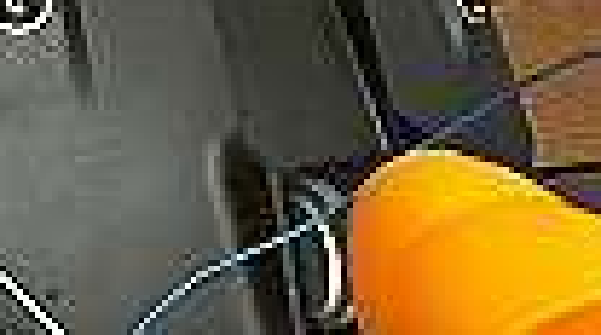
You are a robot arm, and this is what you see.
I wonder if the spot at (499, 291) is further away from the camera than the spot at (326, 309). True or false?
False
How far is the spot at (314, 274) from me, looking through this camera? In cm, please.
~41.3 cm
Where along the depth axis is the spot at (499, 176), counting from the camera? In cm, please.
~17.3 cm
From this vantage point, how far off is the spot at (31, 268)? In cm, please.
~37.7 cm
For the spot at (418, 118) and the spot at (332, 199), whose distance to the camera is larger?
The spot at (418, 118)
